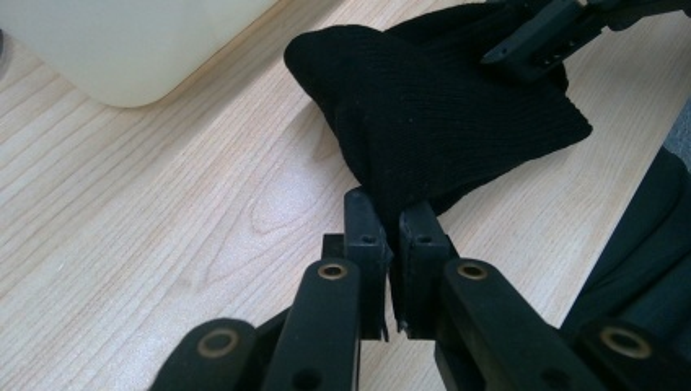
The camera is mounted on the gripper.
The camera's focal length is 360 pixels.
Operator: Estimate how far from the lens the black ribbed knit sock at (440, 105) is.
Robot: 11.0 centimetres
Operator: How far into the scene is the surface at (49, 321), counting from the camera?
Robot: 13.7 centimetres
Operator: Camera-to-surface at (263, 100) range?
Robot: 17.1 centimetres
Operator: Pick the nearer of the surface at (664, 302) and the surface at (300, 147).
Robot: The surface at (300, 147)
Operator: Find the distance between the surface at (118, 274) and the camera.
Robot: 14.4 centimetres
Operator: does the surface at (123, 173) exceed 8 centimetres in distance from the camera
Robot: Yes
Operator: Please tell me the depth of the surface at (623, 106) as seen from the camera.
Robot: 18.6 centimetres
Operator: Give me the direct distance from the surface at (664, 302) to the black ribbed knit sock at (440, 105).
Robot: 22.2 centimetres
